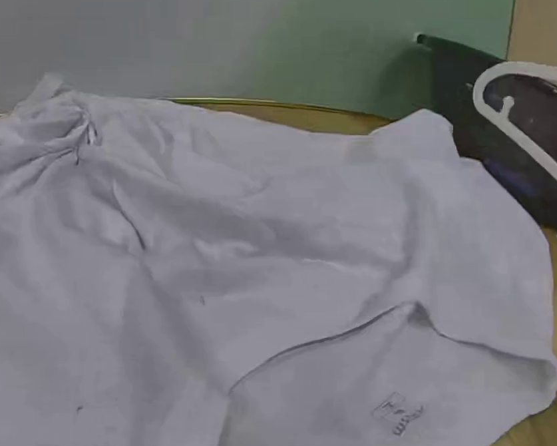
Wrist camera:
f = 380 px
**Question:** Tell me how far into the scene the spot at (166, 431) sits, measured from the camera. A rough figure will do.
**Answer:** ~11 cm

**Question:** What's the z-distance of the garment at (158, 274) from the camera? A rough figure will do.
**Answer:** ~18 cm

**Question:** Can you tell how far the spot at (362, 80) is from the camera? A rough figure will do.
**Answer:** ~58 cm

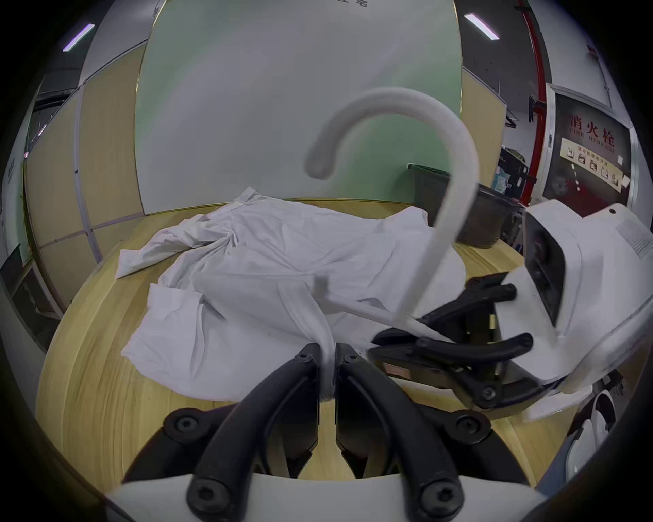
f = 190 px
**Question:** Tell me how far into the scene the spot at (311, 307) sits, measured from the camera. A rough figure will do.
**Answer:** ~14 cm

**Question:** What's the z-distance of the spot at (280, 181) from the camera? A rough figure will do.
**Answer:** ~54 cm

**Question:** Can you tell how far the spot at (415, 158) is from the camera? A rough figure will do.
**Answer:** ~57 cm

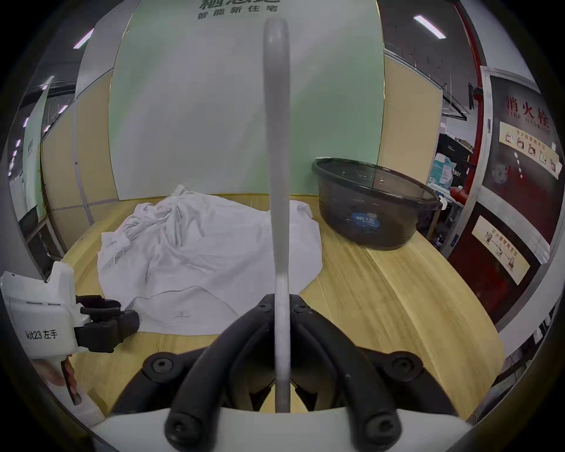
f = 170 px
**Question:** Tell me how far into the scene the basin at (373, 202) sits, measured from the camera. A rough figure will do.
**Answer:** ~29 cm

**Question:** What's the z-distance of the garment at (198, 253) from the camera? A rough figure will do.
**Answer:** ~31 cm

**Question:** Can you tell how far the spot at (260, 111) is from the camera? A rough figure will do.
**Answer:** ~46 cm

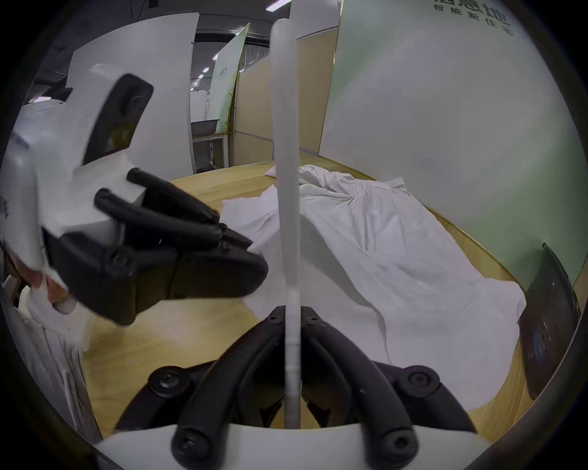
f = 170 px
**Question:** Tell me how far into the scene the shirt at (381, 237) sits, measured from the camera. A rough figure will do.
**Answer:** ~27 cm

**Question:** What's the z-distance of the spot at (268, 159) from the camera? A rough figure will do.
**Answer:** ~112 cm

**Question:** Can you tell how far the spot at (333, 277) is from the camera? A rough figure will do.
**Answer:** ~20 cm

